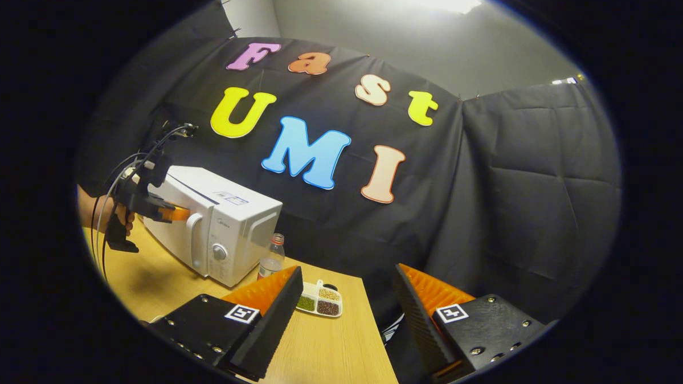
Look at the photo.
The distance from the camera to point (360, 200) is 32.2 in.
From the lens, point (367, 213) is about 32.2 in away.
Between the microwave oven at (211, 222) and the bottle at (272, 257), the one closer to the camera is the microwave oven.
